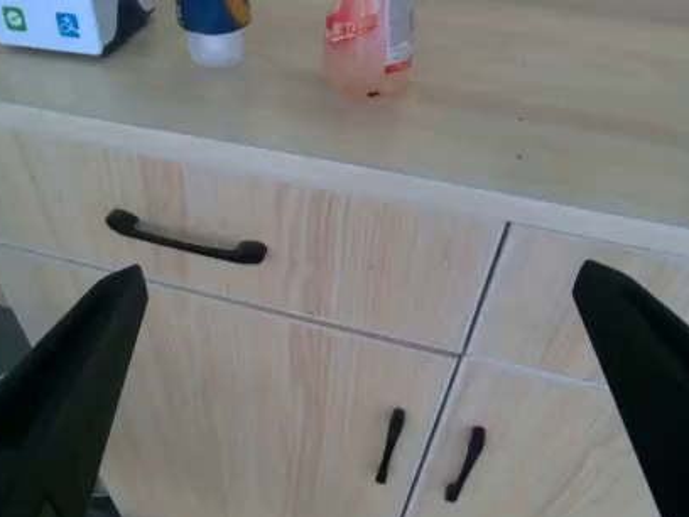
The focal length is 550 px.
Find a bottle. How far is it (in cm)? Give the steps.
Position in the image: (368, 24)
Edges: (325, 48), (412, 48)
Size in pixels = 412 − 325 = 87 px
Real size ≈ 6.1 cm
Depth = focal length × real size / size in pixels = 550 × 6.1 / 87 = 38.6 cm
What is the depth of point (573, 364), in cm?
41.1
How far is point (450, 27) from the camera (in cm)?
49.7
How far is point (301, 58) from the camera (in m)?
0.447
